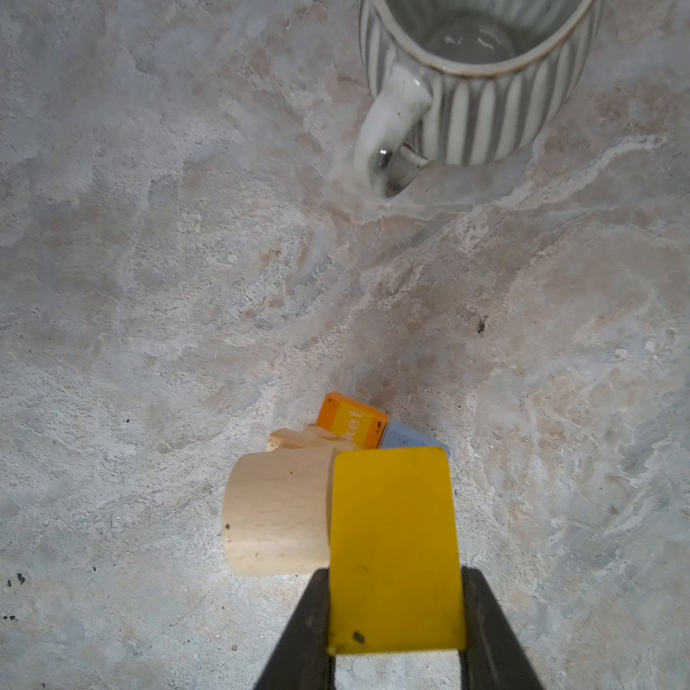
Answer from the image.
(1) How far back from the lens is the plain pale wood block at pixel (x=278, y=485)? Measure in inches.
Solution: approx. 4.3 inches
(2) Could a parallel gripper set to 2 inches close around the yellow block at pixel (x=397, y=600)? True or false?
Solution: true
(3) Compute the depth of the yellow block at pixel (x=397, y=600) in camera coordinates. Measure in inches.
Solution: approx. 3.3 inches
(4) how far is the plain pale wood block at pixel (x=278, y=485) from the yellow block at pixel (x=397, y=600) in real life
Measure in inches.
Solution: approx. 1.8 inches
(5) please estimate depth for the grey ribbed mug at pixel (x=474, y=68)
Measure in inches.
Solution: approx. 5.4 inches
